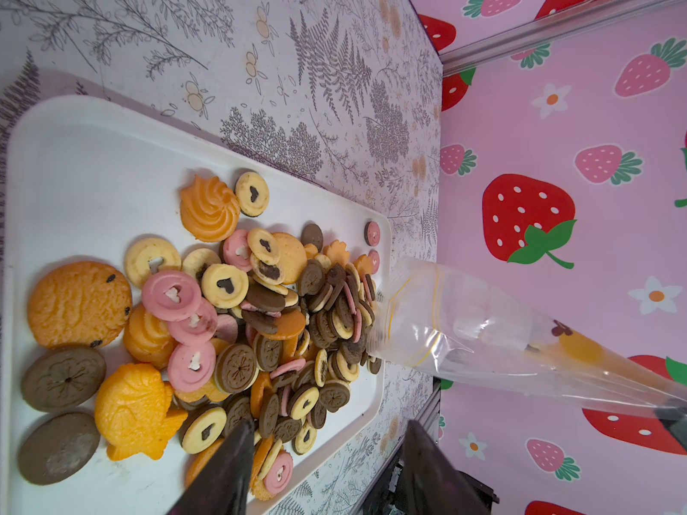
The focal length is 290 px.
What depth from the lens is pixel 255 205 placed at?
0.726 feet

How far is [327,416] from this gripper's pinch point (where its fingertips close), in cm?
25.2

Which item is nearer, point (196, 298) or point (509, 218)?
point (196, 298)

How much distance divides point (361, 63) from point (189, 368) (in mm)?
372

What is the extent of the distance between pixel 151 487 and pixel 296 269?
0.540 feet

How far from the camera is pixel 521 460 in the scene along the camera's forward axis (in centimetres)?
66.0

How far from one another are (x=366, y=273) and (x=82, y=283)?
0.882 feet

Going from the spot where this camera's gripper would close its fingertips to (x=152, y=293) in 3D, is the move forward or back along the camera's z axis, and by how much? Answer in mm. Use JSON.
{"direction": "forward", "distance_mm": 63}

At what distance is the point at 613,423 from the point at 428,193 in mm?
545

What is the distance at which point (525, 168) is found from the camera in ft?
2.131

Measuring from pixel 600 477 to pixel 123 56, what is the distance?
0.918 meters

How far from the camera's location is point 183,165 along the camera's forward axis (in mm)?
182

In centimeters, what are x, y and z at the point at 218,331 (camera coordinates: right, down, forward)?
(-8.9, 4.9, 19.9)

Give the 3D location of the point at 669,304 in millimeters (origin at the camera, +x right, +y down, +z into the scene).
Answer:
(577, 79, 535)

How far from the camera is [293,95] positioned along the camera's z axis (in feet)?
0.882

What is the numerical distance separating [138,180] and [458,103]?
2.448 ft

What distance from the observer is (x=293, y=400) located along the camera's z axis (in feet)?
0.781

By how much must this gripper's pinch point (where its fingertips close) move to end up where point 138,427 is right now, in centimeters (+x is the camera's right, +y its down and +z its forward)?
(-10.7, 3.3, 5.5)

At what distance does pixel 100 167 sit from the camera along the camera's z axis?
5.76 inches

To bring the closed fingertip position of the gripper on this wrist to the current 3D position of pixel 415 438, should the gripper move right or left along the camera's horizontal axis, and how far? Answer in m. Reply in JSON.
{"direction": "right", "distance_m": 0.025}

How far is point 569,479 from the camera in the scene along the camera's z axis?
0.609m

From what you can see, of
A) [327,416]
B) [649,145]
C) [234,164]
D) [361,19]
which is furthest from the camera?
[649,145]

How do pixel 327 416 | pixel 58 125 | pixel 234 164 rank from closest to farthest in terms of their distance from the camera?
pixel 58 125, pixel 234 164, pixel 327 416

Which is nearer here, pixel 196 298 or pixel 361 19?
pixel 196 298

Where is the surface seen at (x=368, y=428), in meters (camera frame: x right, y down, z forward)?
(0.035, 0.230, 0.409)

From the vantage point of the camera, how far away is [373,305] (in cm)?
31.7
